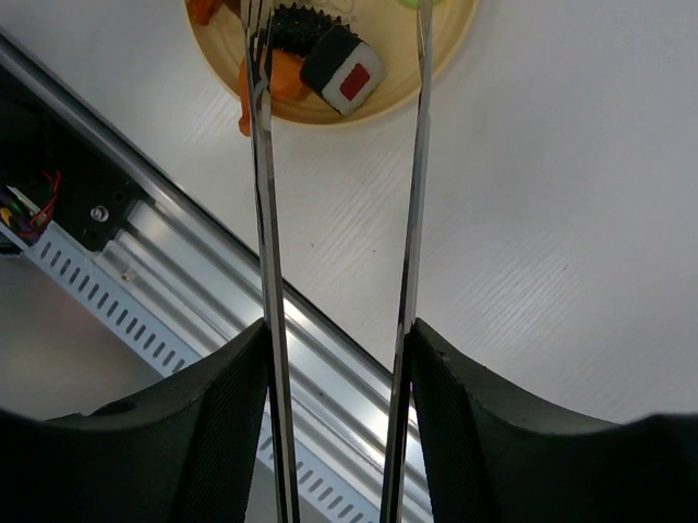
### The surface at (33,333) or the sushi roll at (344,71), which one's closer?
The sushi roll at (344,71).

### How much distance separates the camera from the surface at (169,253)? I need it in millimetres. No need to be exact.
345 millimetres.

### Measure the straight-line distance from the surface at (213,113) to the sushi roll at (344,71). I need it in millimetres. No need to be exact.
119 millimetres.

